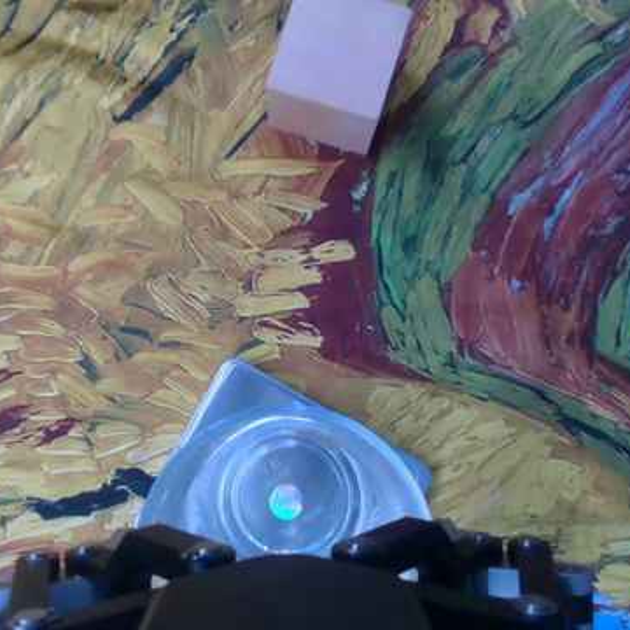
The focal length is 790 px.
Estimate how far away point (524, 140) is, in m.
0.446
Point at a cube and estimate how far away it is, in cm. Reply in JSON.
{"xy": [345, 34], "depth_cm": 39.1}
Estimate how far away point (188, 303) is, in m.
0.439
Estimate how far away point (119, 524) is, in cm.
42.9
